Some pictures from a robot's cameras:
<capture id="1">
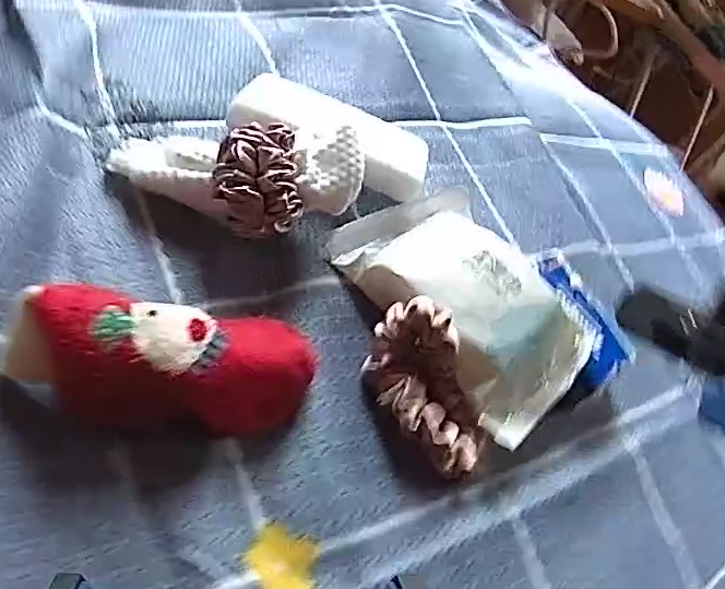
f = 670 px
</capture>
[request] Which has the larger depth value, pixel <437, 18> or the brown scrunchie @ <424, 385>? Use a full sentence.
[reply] For pixel <437, 18> versus the brown scrunchie @ <424, 385>, the deeper object is pixel <437, 18>.
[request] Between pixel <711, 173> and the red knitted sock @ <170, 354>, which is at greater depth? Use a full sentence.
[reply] Checking pixel <711, 173> against the red knitted sock @ <170, 354>, the farther from the camera turns out to be pixel <711, 173>.
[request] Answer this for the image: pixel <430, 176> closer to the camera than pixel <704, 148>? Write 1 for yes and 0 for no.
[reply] 1
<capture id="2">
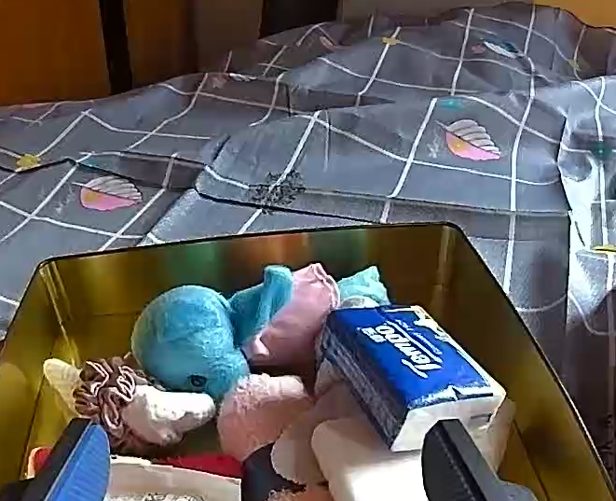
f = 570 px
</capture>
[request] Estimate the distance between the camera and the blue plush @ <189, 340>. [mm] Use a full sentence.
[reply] The camera's distance to the blue plush @ <189, 340> comes out to 270 mm.
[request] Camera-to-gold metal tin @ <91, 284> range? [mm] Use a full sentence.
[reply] The camera is separated from the gold metal tin @ <91, 284> by 352 mm.
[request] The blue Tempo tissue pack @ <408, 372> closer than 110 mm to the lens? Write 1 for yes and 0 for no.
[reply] 0
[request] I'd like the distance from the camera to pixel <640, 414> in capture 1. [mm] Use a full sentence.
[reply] Pixel <640, 414> in capture 1 sits 354 mm from the camera.
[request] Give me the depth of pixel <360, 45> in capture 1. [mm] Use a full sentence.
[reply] Pixel <360, 45> in capture 1 sits 423 mm from the camera.
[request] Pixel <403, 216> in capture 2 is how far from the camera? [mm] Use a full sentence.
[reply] Measured from the camera, pixel <403, 216> in capture 2 is 460 mm away.
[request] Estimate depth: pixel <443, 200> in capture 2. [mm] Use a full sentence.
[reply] Looking through the camera, pixel <443, 200> in capture 2 is about 492 mm away.
